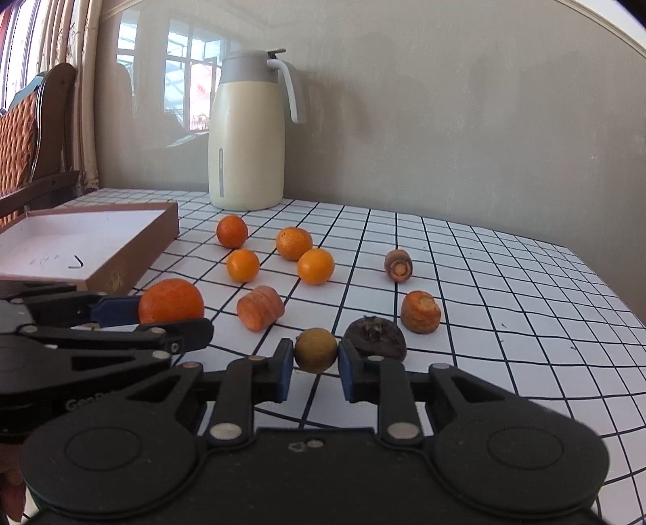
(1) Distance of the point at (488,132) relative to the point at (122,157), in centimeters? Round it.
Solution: 88
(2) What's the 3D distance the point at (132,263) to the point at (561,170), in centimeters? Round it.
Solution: 72
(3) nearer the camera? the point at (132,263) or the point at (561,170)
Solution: point at (132,263)
